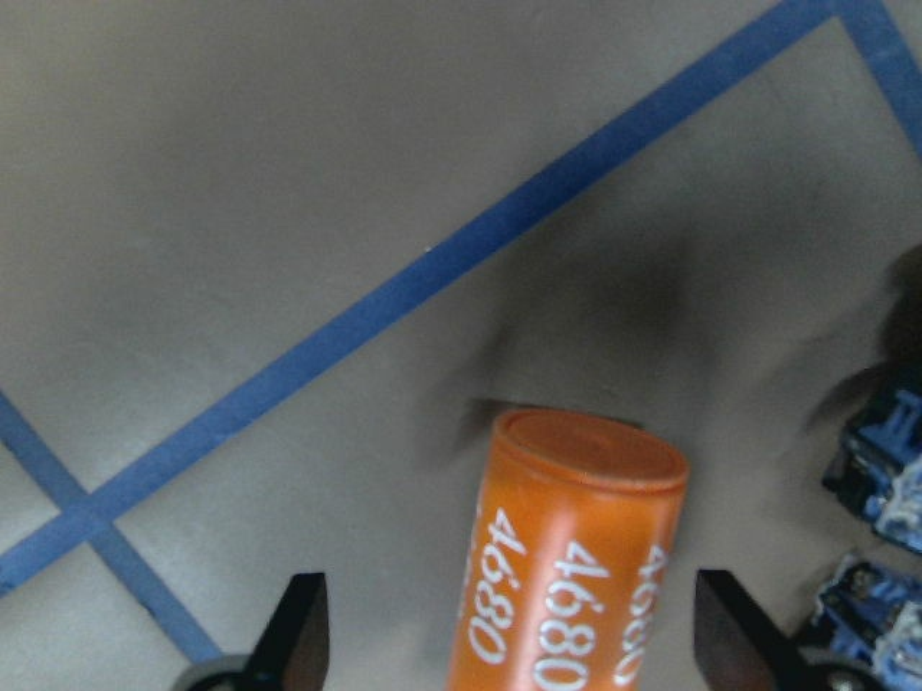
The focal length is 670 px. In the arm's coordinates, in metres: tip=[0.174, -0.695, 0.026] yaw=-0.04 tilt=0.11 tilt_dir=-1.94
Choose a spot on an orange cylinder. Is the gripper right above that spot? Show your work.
Orange cylinder: at (581, 490)
Spot straight below the gripper: (516, 587)
Gap right in the picture: about 0.013 m
Gap up in the picture: about 0.033 m
Picture right, in the arm's axes = (cos(yaw), sin(yaw)) = (cos(-0.04), sin(-0.04)) = (0.999, -0.040)
Picture up, in the arm's axes = (-sin(yaw), cos(yaw)) = (0.040, 0.999)
Move = gap right * picture right + gap up * picture up = 0.013 * (0.999, -0.040) + 0.033 * (0.040, 0.999) = (0.014, 0.032) m
New position = tip + move = (0.174, -0.695) + (0.014, 0.032) = (0.188, -0.663) m
Distance to move = sqrt(0.014^2 + 0.032^2) = 0.035 m
Lined up (within 0.02 m)? 0.035 >= 0.02, so no
